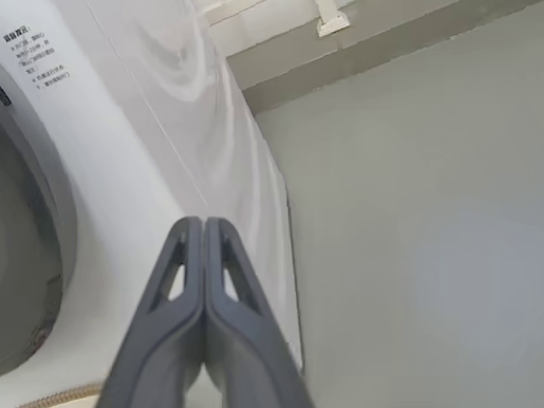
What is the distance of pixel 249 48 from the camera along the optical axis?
1.292 meters

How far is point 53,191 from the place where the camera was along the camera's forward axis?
38.7 centimetres

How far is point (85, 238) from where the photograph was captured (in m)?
0.455

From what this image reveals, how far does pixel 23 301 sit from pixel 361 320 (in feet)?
1.303

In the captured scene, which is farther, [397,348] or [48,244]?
[397,348]

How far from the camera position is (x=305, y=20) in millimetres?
1243

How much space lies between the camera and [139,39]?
0.457 m

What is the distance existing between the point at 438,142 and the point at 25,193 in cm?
67.3

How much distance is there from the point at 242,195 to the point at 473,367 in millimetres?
292

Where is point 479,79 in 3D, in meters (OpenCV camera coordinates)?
(0.355, -0.217, 0.960)

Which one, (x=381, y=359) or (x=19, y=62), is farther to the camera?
(x=381, y=359)

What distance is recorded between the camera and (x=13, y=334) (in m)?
0.476

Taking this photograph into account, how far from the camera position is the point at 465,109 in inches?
35.95

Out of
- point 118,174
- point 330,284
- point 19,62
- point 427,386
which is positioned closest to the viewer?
point 19,62

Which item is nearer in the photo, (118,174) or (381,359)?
(118,174)

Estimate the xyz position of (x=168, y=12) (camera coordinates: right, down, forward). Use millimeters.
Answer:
(-111, -209, 550)

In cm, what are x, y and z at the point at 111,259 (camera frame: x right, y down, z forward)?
(-14.5, 5.1, 47.1)

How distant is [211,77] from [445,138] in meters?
0.412

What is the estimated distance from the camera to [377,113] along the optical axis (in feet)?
3.304

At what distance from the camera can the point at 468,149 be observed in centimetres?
83.7

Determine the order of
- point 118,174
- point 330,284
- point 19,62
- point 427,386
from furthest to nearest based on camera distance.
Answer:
point 330,284 → point 427,386 → point 118,174 → point 19,62

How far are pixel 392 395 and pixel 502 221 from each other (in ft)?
0.867

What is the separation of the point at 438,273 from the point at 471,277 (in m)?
0.037
